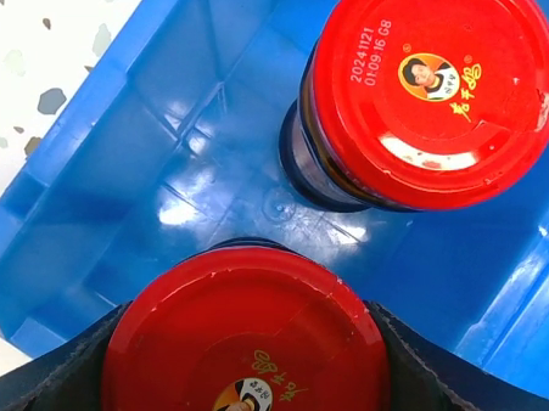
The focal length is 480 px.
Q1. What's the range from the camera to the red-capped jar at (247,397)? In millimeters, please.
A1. The red-capped jar at (247,397) sits about 99 millimeters away.

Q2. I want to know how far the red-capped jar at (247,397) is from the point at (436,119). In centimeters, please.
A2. I'd say 8.0 centimeters.

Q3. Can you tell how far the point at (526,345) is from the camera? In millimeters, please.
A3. It's about 149 millimeters away.

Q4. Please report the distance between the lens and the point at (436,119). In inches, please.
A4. Maybe 4.7 inches.

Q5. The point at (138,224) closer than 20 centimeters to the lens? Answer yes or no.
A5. No.

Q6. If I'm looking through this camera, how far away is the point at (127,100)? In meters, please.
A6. 0.151 meters or so.

